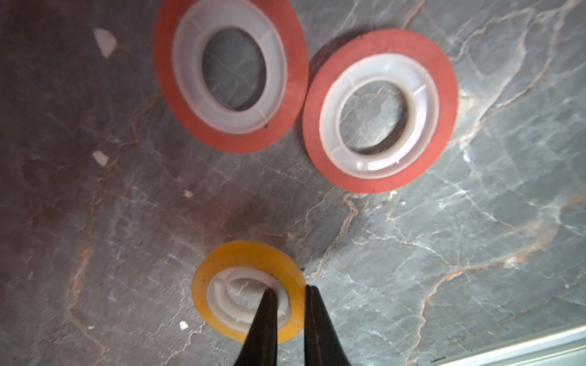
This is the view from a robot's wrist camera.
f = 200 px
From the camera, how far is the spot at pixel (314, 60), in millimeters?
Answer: 74
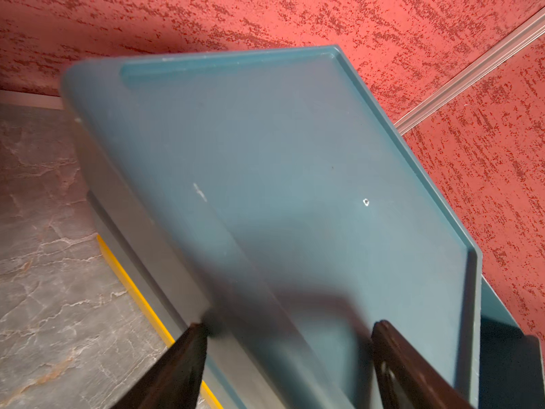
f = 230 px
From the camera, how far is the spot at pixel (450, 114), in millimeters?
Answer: 593
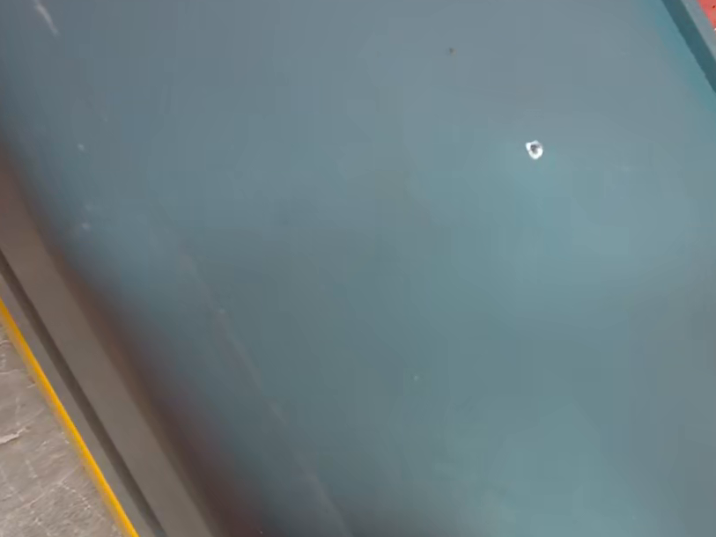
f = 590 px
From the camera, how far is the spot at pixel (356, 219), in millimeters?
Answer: 107
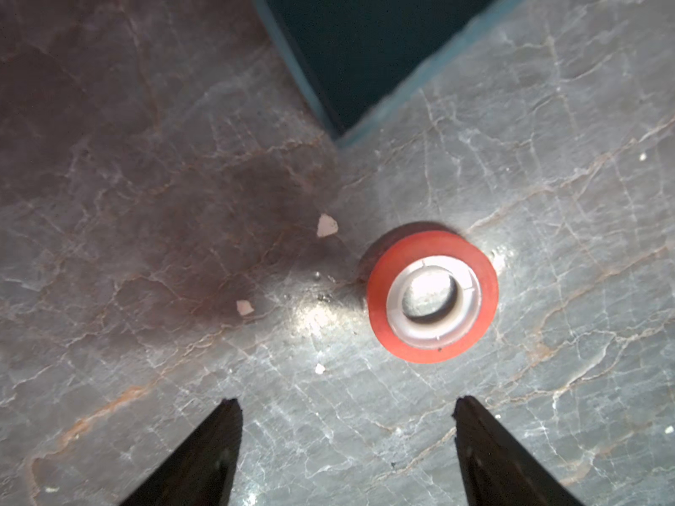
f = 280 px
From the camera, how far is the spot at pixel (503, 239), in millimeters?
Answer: 115
